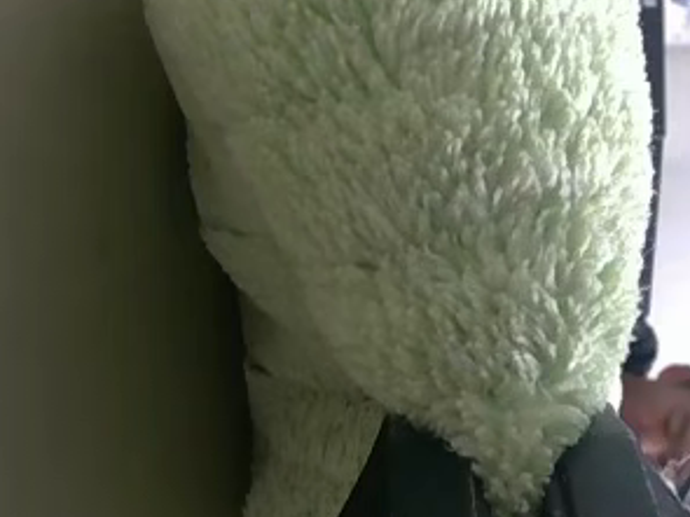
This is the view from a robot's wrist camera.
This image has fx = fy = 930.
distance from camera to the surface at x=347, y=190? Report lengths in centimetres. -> Somewhere near 7.1 centimetres.
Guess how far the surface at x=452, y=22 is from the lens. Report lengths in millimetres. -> Maybe 68 millimetres.
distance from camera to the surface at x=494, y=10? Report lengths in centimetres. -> I'd say 6.9 centimetres.
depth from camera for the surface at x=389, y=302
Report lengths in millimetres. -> About 71 millimetres from the camera.
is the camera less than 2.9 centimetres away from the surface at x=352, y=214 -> no
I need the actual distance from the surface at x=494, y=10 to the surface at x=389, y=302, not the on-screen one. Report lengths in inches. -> Straight line: 0.9 inches.
